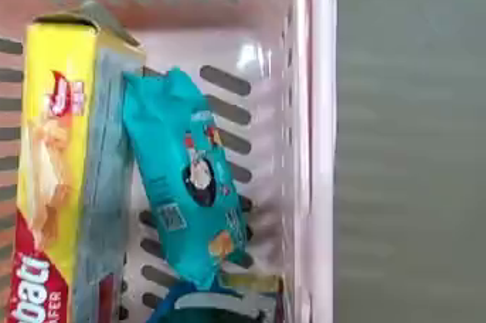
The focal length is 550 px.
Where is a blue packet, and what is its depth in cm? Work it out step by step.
Pixel: (167, 119)
Opposite edges: (155, 75), (216, 272)
Size in pixels = √((216 - 155)² + (272 - 75)²) = 206 px
Real size ≈ 11.7 cm
Distance from the camera = focal length · real size / size in pixels = 550 · 11.7 / 206 = 31.2 cm
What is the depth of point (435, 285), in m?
0.35
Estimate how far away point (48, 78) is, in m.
0.25
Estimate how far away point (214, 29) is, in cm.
33.8
